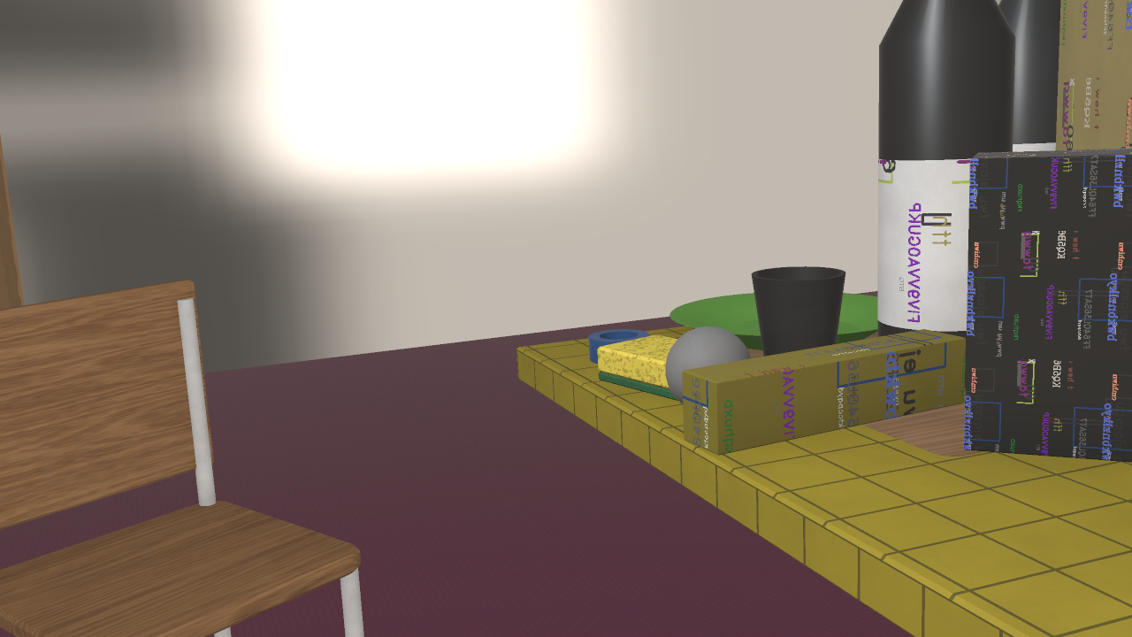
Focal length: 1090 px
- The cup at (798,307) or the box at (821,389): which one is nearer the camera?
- the box
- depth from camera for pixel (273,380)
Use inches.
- 188.9 inches
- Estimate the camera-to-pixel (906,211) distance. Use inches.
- 29.1 inches
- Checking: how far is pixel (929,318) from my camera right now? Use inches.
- 29.2 inches
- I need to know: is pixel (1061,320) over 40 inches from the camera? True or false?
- false
